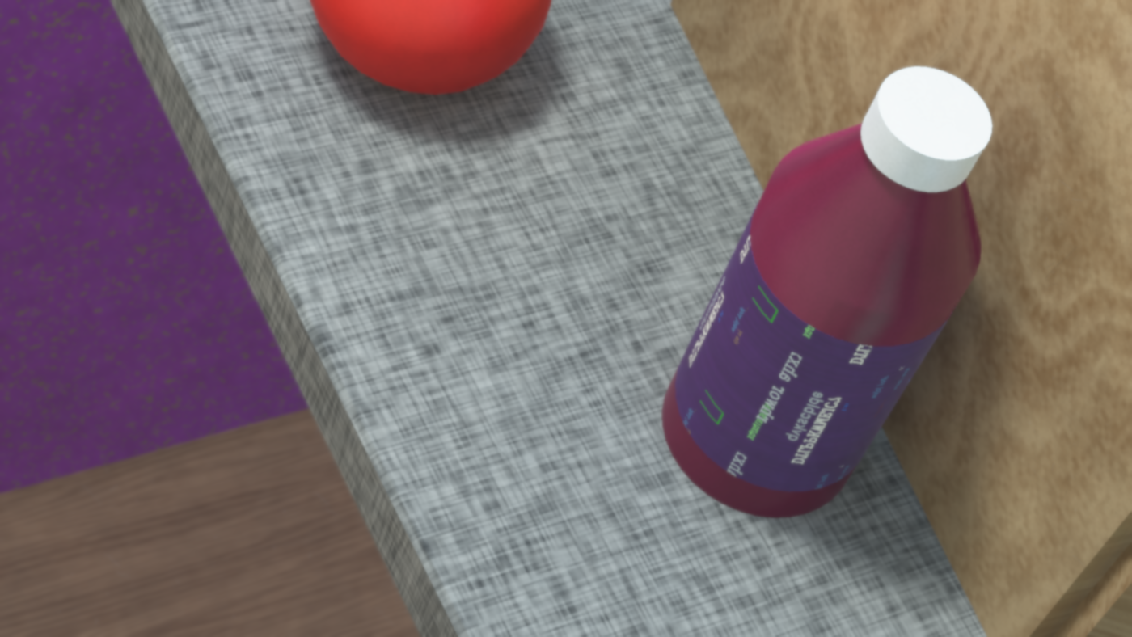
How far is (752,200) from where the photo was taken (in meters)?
0.789

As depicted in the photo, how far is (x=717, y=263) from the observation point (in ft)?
2.527

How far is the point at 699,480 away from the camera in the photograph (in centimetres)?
71.7

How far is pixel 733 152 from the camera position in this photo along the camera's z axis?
0.799 meters

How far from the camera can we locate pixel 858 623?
0.705 metres

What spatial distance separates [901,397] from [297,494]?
42.83 inches

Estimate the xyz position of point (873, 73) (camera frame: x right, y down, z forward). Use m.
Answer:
(0.089, -0.071, 0.719)

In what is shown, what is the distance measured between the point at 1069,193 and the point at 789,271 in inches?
2.96

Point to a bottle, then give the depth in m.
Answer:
(831, 301), 0.638 m

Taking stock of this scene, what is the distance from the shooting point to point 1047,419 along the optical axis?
667 millimetres

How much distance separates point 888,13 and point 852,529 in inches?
5.91

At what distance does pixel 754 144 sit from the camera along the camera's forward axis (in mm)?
793

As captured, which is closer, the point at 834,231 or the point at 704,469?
the point at 834,231

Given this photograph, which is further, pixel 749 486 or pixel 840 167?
pixel 749 486

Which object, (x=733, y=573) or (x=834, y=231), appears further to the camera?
(x=733, y=573)

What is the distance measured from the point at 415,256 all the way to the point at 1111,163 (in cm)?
22.0

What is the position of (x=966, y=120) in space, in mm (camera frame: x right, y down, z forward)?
(101, -50, 621)

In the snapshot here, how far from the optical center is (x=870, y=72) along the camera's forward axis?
721mm
